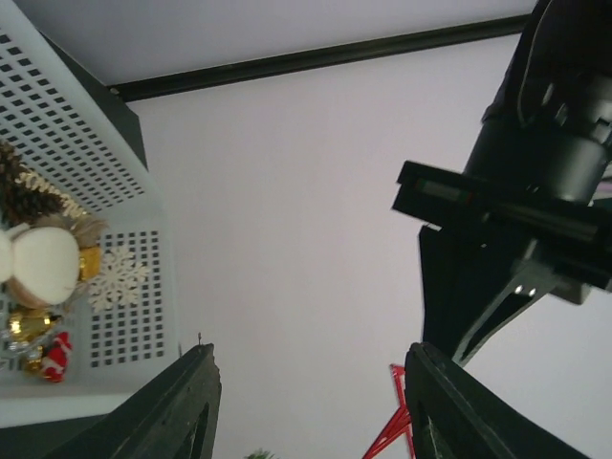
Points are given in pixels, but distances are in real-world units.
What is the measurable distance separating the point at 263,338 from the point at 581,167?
703 millimetres

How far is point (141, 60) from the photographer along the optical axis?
687mm

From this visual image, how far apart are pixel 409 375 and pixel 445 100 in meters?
0.843

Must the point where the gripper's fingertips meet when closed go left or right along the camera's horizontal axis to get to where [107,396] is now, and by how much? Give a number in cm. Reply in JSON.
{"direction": "left", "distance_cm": 15.2}

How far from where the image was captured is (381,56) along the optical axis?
32.01 inches

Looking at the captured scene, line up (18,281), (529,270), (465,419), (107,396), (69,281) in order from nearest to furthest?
(465,419) → (529,270) → (107,396) → (18,281) → (69,281)

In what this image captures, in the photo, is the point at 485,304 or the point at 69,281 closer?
the point at 485,304

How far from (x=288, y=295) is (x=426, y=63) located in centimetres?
58.9

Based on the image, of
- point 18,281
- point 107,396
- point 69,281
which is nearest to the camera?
point 107,396

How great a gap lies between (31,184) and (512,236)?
40.3 centimetres

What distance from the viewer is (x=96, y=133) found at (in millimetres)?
379

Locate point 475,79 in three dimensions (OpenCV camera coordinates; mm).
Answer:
(385, -335, 823)

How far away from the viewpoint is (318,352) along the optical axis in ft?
2.571

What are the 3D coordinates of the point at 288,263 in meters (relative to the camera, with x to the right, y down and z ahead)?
(-0.029, 0.069, 0.788)

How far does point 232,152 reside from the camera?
2.605 ft

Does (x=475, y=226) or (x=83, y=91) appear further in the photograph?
(x=83, y=91)

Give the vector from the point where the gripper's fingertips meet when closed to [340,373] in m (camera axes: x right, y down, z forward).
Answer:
(0.078, 0.266, 0.688)

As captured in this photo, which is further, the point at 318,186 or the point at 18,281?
the point at 318,186

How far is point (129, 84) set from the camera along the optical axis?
2.502 feet

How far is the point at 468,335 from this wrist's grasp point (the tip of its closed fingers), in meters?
0.109

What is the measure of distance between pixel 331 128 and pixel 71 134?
1.767 ft

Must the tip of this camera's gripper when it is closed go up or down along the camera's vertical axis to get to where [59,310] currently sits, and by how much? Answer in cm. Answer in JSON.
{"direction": "down", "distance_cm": 5.2}

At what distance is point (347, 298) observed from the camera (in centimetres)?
78.9

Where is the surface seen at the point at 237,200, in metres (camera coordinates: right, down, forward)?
(-0.136, -0.064, 0.790)

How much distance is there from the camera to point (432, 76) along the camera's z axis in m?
0.819

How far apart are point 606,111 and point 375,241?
2.130 feet

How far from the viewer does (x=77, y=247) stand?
0.399m
